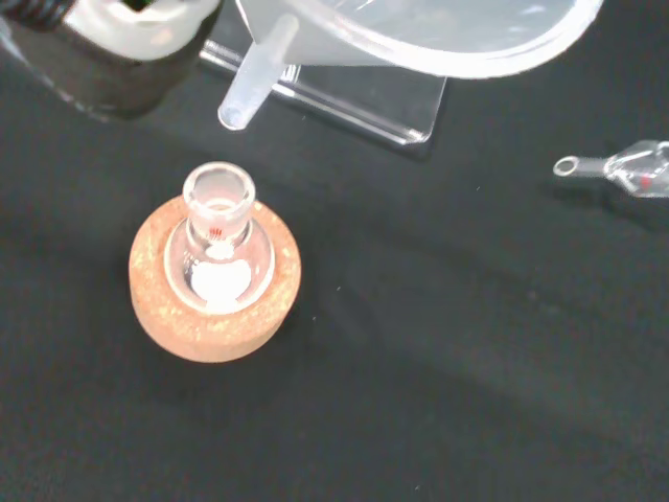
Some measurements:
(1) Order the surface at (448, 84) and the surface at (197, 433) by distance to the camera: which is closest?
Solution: the surface at (197, 433)
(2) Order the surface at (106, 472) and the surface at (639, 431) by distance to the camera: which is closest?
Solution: the surface at (106, 472)
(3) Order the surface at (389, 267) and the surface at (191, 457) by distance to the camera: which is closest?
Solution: the surface at (191, 457)
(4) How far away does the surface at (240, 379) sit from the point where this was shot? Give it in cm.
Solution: ~31.2 centimetres
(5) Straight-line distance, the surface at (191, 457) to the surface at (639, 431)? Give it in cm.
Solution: ~24.4 centimetres
